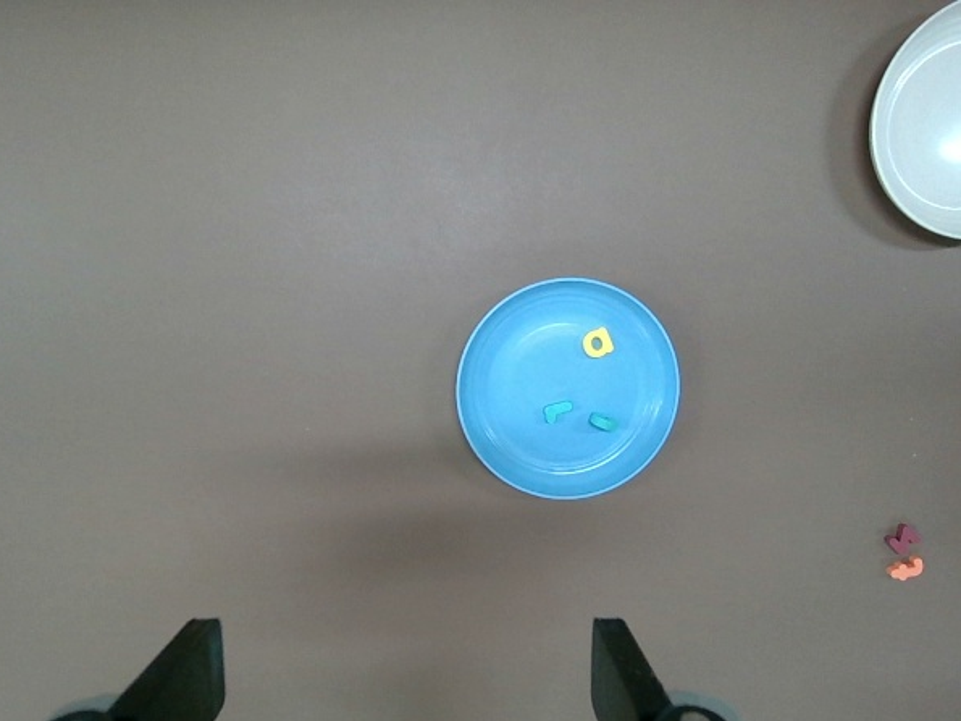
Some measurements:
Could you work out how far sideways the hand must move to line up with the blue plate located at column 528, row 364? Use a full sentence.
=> The lateral move that lines the hand up with the blue plate is 3.2 inches right.
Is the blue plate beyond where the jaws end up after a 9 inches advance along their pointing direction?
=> yes
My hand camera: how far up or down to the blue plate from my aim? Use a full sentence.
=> Measured in the wrist cam image, the blue plate's vertical distance from the end effector's aim line is 2.1 inches up.
